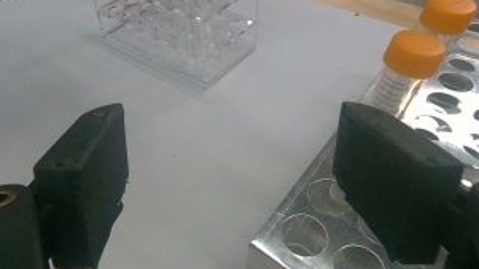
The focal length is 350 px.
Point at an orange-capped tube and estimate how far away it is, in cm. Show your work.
Pixel: (414, 54)
Endpoints: (384, 60), (423, 80)
Size in pixels = √((423 − 384)² + (80 − 60)²) = 44 px
True size ≈ 1.7 cm
Distance = focal length × true size / size in pixels = 350 × 1.7 / 44 = 13.5 cm
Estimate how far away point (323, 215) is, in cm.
14.9
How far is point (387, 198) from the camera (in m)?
0.079
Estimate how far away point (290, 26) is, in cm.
39.1
